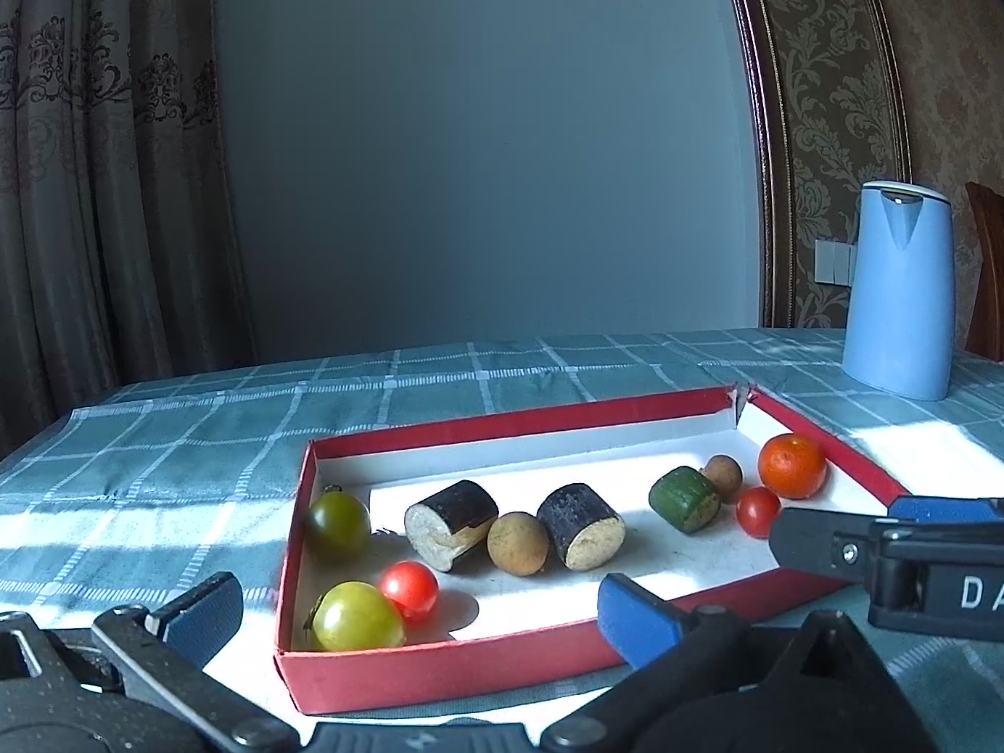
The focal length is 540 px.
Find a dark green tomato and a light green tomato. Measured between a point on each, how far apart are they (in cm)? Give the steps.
Dark green tomato: at (336, 517), depth ≈ 25.5 cm
Light green tomato: at (352, 615), depth ≈ 18.9 cm
Offset across the image ≈ 3.2 cm
Depth offset = 25.5 - 18.9 = 6.6 cm
Total distance = √(offset across the image² + depth offset²) = √(3.2² + 6.6²) = 7.3 cm
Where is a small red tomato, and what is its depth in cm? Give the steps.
Position in the image: (408, 582)
Edge pixels: (392, 565), (431, 612)
Span in the image = √((431 - 392)² + (612 - 565)²) = 61 px
Actual span ≈ 2.5 cm
Distance from the camera = focal length × actual span / span in the image = 540 × 2.5 / 61 = 22.1 cm
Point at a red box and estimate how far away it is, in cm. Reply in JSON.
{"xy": [614, 445], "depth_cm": 35.2}
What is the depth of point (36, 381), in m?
0.736
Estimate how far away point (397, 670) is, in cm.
16.9
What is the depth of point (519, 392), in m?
0.479
